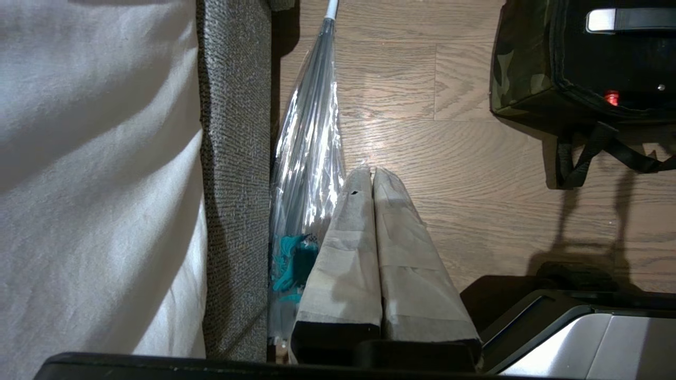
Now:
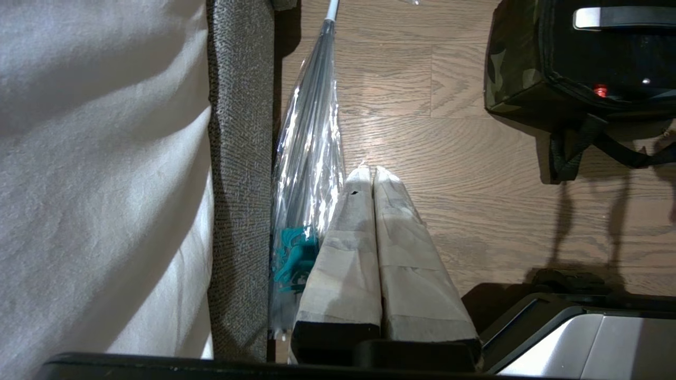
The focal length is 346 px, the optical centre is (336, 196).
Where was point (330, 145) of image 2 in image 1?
[330, 150]
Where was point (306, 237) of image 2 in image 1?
[306, 245]
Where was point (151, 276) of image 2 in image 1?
[139, 326]
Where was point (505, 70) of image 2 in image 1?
[512, 73]
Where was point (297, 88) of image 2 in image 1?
[296, 90]
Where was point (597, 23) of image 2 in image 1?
[611, 26]
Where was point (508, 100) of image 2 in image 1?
[515, 104]
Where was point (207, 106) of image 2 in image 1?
[198, 130]
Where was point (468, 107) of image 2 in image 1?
[473, 109]
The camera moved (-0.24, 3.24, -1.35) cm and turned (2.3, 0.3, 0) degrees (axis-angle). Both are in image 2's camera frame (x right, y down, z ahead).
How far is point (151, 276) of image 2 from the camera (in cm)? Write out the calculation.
Match in image 1: (139, 326)
Lens distortion: small
With the camera's turn undone = (139, 326) rotated by (-2.3, -0.3, 0) degrees = (133, 343)
Parallax in y = 343 - 276 = 67 px
Pixels from centre = 343 - 196 = 147 px
Depth = (focal length * move down - pixels from centre * move ahead) / parallax = (346 * 3.24 - 147 * (-1.35)) / 67 = (1121.04 - (-198.45)) / 67 = 1319.49 / 67 = 19.7 cm
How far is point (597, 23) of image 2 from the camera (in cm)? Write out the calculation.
Match in image 1: (611, 26)
Lens distortion: small
With the camera's turn undone = (611, 26) rotated by (-2.3, -0.3, 0) degrees = (603, 44)
Parallax in y = 44 - 23 = 21 px
Pixels from centre = 44 - 196 = -152 px
Depth = (focal length * move down - pixels from centre * move ahead) / parallax = (346 * 3.24 - (-152) * (-1.35)) / 21 = (1121.04 - 205.2) / 21 = 915.84 / 21 = 43.6 cm
